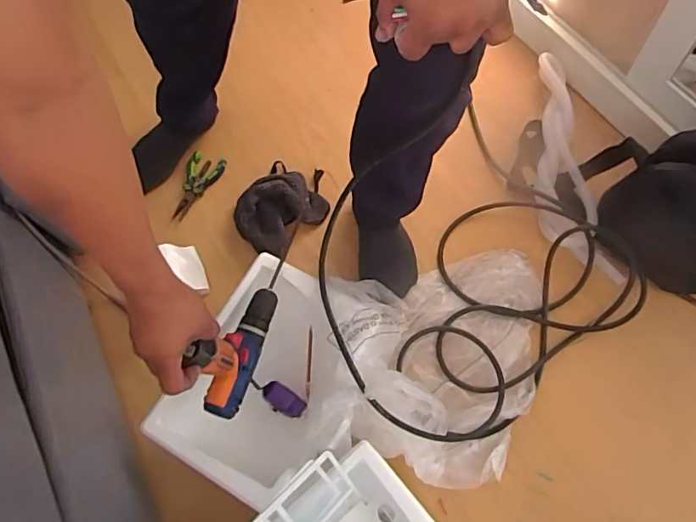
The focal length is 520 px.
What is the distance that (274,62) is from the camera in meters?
1.152

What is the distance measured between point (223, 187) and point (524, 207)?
1.924 ft

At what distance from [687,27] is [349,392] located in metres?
0.771

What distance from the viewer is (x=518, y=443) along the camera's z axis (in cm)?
81.3

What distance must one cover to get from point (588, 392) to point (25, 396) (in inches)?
32.44

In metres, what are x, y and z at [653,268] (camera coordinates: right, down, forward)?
(0.502, 0.012, 0.846)

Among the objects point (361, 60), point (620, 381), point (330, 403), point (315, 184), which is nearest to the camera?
point (330, 403)

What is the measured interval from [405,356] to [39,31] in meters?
0.705

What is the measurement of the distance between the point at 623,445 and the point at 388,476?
391 mm

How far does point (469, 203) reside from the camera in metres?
0.999

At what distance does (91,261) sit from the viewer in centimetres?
95.8

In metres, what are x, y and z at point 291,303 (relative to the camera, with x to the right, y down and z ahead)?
(-0.106, 0.080, 0.960)

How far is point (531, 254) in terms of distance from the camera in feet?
3.041

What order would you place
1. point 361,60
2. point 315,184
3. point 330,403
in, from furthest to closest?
point 361,60
point 315,184
point 330,403

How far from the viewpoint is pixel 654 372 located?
0.860 metres

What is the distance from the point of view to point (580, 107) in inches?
40.95

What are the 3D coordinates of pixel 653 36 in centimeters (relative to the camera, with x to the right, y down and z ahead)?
(51.6, -37.8, 86.9)

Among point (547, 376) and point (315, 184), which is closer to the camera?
point (547, 376)

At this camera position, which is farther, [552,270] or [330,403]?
[552,270]

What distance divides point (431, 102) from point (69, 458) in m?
0.627

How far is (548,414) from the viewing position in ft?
2.723

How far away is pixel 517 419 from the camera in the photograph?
2.714 feet

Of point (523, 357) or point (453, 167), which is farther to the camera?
point (453, 167)
